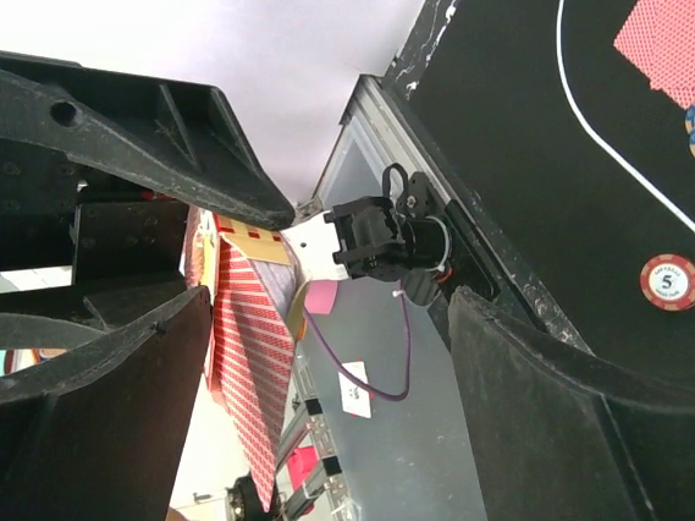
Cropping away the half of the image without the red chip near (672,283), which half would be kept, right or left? Right.
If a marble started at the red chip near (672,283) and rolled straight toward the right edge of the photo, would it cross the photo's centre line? No.
